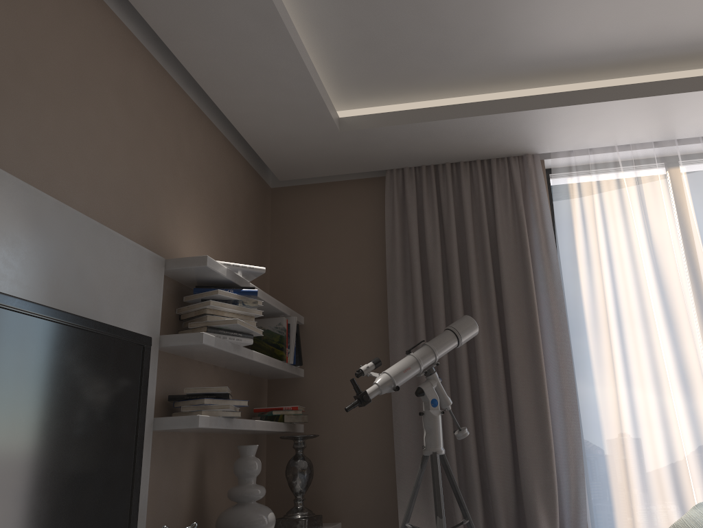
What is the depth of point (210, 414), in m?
2.573
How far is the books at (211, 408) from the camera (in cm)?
260.9
